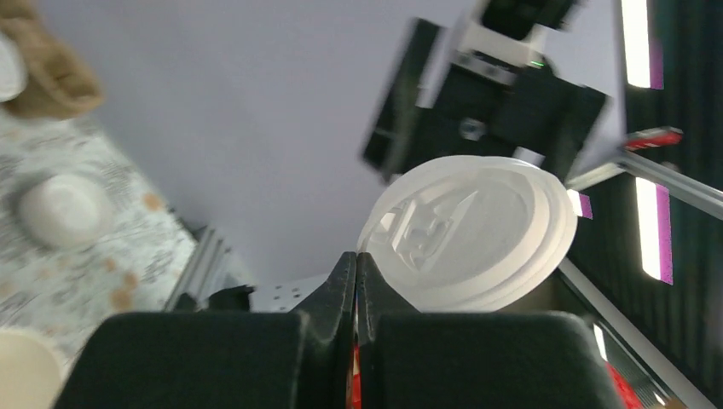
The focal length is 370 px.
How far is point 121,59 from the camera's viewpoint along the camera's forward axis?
25.50 inches

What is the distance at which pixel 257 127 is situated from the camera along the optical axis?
2.417 ft

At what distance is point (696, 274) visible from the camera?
2.804 m

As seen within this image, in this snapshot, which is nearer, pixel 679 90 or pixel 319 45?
pixel 319 45

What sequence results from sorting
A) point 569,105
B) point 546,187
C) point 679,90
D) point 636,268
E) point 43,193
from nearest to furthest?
point 546,187, point 569,105, point 43,193, point 679,90, point 636,268

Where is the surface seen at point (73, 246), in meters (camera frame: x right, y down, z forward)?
(-0.371, 0.049, 0.464)

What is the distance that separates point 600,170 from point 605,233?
314.5cm

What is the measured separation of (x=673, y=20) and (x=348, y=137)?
8.622 feet

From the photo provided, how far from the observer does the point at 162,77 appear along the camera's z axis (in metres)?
0.670

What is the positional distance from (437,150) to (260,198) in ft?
2.029

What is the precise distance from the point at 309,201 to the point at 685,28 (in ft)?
8.804

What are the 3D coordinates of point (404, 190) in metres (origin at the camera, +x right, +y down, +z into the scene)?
(0.017, -0.008, 0.155)

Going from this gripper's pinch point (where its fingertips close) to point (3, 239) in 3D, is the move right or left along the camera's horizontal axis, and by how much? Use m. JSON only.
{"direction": "left", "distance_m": 0.405}

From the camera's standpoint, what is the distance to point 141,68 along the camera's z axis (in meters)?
0.660

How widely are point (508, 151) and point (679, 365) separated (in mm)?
4329

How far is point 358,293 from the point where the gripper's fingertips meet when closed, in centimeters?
4.9

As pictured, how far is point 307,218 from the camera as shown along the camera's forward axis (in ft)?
2.799

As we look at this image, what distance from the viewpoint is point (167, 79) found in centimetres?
67.4

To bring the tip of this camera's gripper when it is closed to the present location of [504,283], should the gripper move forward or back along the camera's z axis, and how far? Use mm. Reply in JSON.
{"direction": "forward", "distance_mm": 27}

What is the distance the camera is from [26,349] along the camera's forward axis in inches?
12.37

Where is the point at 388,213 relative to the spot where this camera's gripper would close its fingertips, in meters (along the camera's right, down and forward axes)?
(0.013, -0.017, 0.011)

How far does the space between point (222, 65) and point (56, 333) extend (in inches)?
19.36

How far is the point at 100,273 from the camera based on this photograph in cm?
50.5

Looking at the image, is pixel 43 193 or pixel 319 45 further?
pixel 319 45

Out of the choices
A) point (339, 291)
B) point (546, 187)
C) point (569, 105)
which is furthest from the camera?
point (569, 105)

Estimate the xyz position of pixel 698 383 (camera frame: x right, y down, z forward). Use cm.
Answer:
(291.5, 151.7, 316.3)

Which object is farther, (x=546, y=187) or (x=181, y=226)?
(x=181, y=226)
